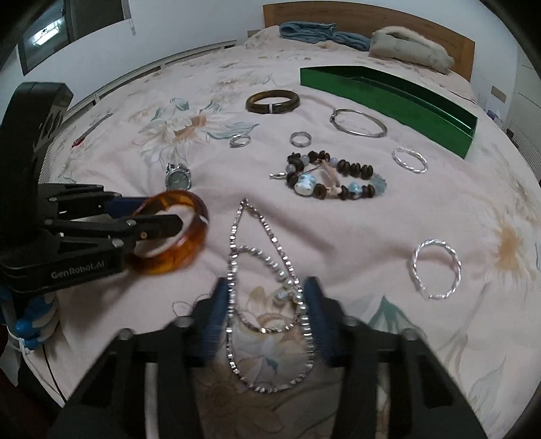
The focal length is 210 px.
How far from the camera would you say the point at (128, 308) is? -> The camera is 10.0cm from the point at (128, 308).
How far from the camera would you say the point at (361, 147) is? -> The camera is 17.2cm from the point at (361, 147).
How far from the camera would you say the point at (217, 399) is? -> The camera is 7.0cm from the point at (217, 399).
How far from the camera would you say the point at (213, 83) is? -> The camera is 37.4cm from the point at (213, 83).
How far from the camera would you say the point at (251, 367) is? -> The camera is 7.9cm from the point at (251, 367).
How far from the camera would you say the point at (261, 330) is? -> The camera is 9.0cm from the point at (261, 330).
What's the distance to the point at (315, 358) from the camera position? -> 8.0cm, roughly.
